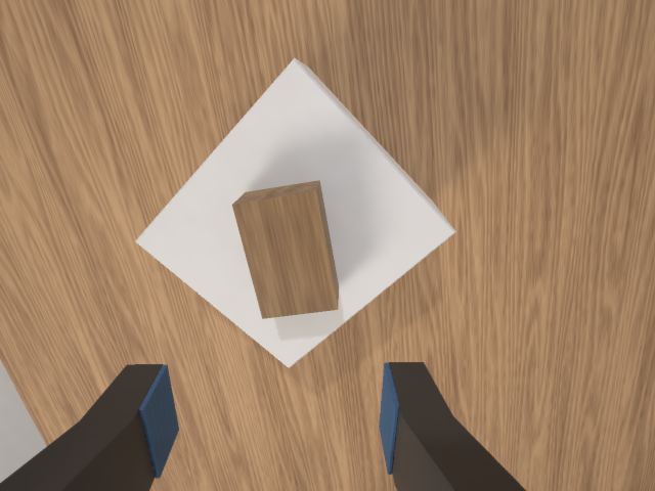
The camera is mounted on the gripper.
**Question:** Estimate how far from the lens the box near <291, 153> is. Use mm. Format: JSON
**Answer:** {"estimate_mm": 157}

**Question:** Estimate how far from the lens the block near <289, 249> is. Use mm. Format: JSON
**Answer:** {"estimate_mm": 151}

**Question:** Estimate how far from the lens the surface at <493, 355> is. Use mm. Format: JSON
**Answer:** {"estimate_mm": 250}

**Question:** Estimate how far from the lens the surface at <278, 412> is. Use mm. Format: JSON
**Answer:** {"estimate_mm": 277}

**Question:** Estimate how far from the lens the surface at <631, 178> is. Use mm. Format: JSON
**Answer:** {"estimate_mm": 206}

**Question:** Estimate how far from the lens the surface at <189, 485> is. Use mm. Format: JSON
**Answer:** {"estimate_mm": 309}

